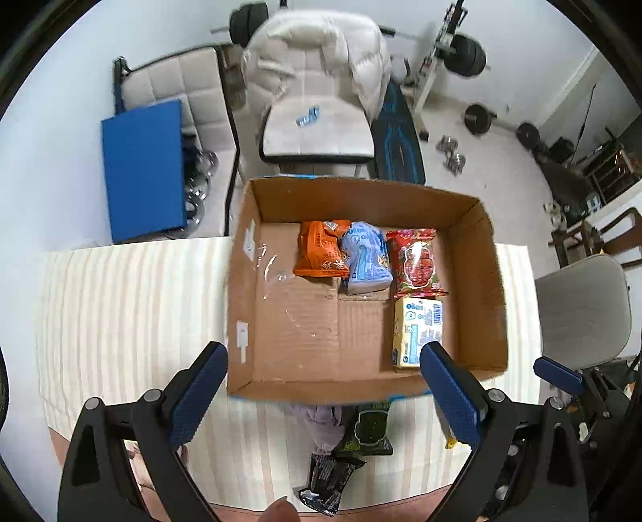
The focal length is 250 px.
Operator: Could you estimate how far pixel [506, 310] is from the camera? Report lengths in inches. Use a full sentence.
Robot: The distance between the lens and pixel [506, 310] is 9.8 in.
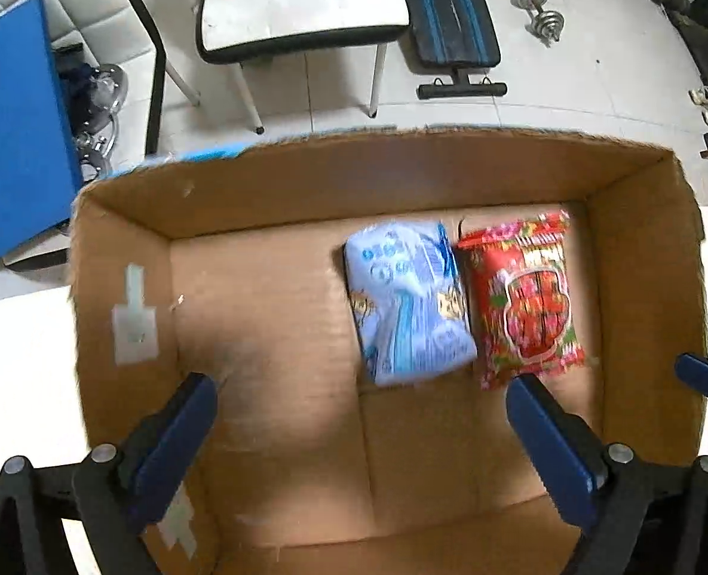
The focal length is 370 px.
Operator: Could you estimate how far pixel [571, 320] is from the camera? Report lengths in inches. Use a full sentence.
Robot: The distance between the lens and pixel [571, 320] is 8.0 in.
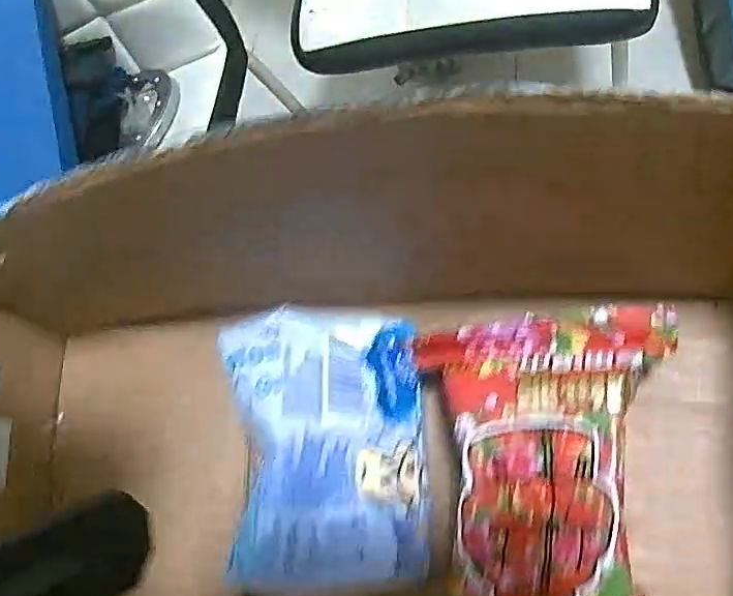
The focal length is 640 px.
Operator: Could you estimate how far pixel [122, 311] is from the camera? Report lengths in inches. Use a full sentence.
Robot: The distance between the lens and pixel [122, 311] is 10.3 in.
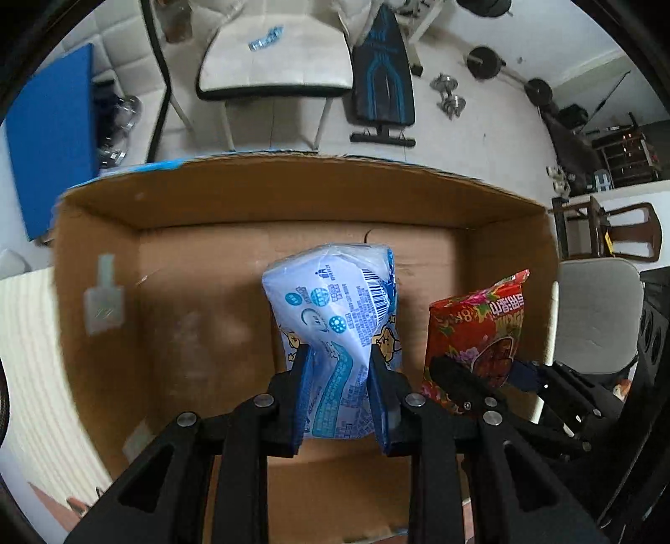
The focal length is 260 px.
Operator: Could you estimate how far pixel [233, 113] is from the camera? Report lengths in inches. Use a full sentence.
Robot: The distance between the lens and pixel [233, 113] is 32.0 in.
